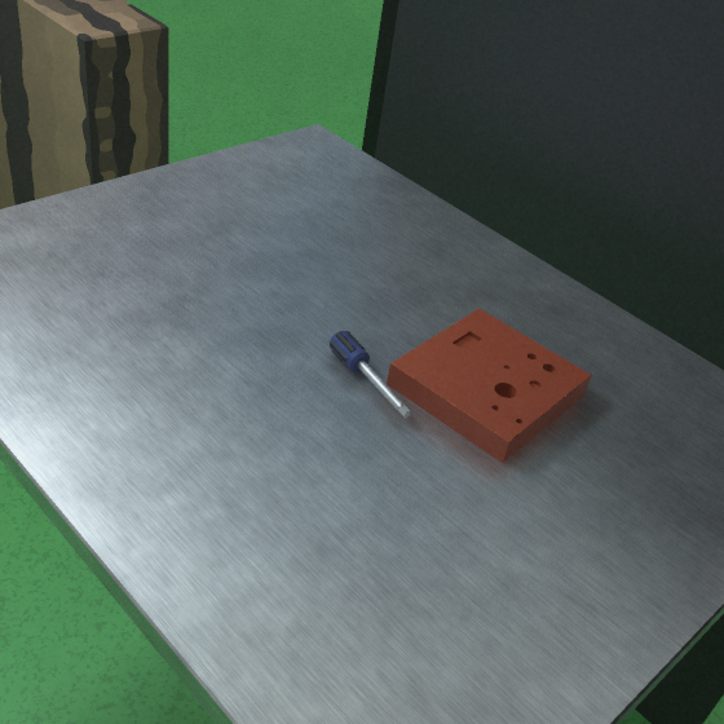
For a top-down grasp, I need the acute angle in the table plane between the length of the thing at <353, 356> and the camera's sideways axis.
57°
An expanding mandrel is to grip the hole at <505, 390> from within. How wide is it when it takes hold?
2.3 cm
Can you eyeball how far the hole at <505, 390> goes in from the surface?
1.3 cm
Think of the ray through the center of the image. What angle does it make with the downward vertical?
51°
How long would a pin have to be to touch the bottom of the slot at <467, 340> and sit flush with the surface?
0.5 cm
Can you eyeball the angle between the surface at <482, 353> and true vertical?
90°
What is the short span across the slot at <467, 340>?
1.7 cm
